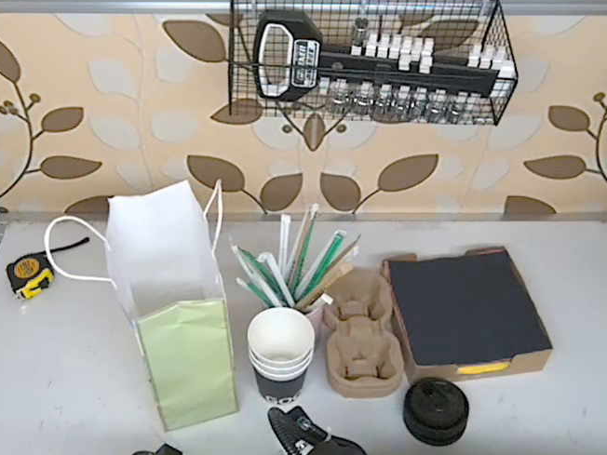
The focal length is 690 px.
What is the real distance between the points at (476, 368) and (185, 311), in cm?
45.2
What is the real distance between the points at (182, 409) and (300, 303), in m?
0.219
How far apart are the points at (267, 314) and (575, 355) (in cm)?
48.7
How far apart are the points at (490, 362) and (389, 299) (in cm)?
17.3
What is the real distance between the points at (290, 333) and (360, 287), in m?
0.196
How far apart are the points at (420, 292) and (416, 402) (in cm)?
19.1
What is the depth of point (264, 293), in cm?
90.0
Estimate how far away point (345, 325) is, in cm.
100.8
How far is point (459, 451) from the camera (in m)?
0.967
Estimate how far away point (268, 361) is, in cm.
87.8
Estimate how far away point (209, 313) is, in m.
0.793
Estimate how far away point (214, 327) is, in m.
0.817
